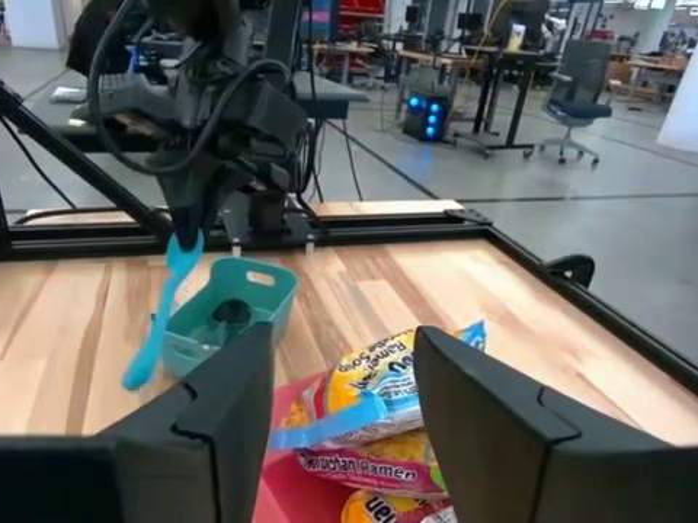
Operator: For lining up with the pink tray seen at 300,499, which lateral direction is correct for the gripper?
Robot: left
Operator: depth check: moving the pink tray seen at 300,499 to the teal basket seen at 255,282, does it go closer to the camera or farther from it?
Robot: farther
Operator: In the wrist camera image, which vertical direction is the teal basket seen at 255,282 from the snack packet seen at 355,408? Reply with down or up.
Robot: up
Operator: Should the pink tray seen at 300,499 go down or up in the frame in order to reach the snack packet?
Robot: up
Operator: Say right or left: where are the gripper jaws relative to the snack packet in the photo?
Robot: left
